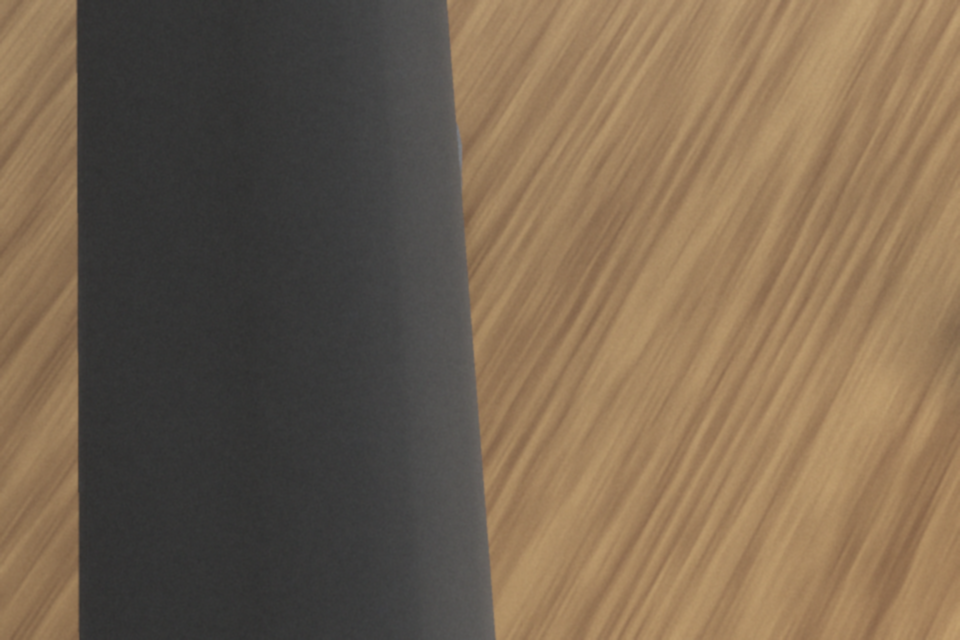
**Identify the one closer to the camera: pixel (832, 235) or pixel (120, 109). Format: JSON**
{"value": "pixel (120, 109)"}

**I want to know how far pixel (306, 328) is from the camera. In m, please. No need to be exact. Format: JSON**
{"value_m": 0.35}

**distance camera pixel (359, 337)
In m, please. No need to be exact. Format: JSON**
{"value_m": 0.35}

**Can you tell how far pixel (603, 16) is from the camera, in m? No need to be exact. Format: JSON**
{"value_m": 1.06}

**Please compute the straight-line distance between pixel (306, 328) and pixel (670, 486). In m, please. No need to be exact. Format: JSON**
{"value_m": 0.62}

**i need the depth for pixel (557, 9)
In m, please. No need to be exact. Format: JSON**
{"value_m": 1.06}

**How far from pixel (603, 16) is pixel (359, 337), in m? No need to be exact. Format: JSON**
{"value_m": 0.72}

